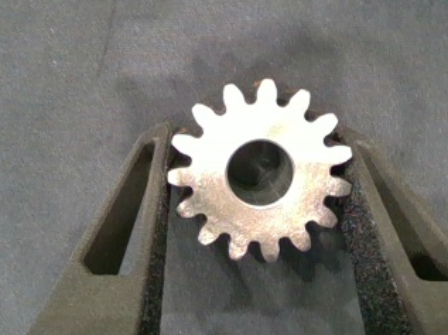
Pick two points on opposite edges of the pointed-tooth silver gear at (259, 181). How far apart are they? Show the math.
Actual size ≈ 3.6 cm
Opposite edges: (257, 240), (263, 80)
Size in pixels = √((263 − 257)² + (240 − 80)²) = 160 px
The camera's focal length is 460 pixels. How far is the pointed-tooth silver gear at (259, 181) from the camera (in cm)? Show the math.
Depth = focal length × actual size ÷ size in pixels = 460 × 3.6 ÷ 160 = 10.3 cm
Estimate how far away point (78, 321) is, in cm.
6.9
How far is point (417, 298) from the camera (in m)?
0.074
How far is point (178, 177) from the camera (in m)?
0.103
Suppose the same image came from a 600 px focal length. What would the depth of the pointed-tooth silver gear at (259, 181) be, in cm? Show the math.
Depth = focal length × actual size ÷ size in pixels = 600 × 3.6 ÷ 160 = 13.5 cm
